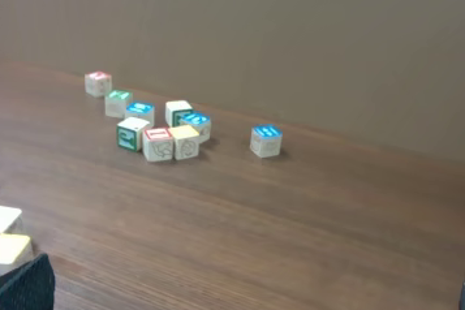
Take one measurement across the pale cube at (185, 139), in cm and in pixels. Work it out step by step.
True span: about 4.0 cm
Opposite edges: (182, 125), (189, 157)
Span in the image = sqrt((189 - 182)^2 + (157 - 125)^2) = 33 px
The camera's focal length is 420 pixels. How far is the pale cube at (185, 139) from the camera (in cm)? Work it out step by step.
Depth = focal length * true span / span in the image = 420 * 4.0 / 33 = 50.9 cm
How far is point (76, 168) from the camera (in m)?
0.472
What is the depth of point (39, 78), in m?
0.707
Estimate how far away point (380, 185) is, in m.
0.515
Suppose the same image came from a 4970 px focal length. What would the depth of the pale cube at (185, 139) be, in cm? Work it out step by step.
Depth = focal length * true span / span in the image = 4970 * 4.0 / 33 = 602.4 cm
